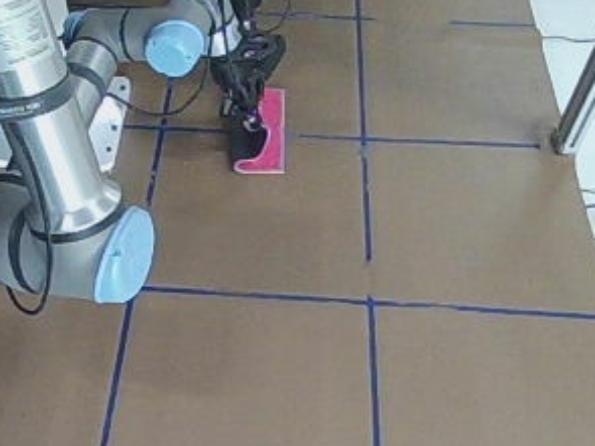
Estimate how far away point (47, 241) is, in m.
0.84
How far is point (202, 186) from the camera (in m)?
1.40
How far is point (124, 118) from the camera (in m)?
1.47
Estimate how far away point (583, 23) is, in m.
1.86
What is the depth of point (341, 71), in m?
1.58
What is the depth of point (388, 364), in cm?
117.3
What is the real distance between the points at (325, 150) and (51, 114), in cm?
79.5
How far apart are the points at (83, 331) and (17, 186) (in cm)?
31.7
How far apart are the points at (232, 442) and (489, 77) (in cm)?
100.4
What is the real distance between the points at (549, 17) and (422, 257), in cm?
98.7
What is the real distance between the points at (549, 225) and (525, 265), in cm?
11.4
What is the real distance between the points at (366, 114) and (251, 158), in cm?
27.9
